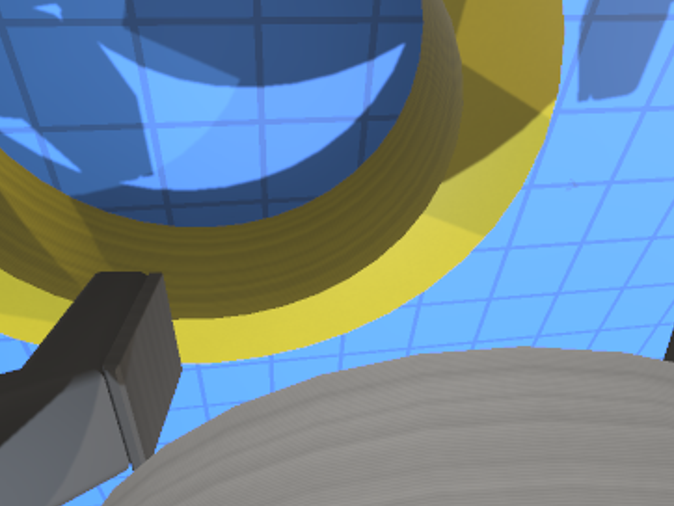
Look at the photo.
Between the point at (533, 281) and the point at (34, 131), the lens is nearest to the point at (34, 131).
Looking at the point at (436, 298) and the point at (108, 166), what sits nearer the lens is the point at (108, 166).
A string stretched from the point at (533, 281) to the point at (620, 304) would measure 3 centimeters.
The point at (252, 160) sits 12 centimeters from the camera.
Looking through the camera, the point at (620, 304) is about 18 centimeters away.
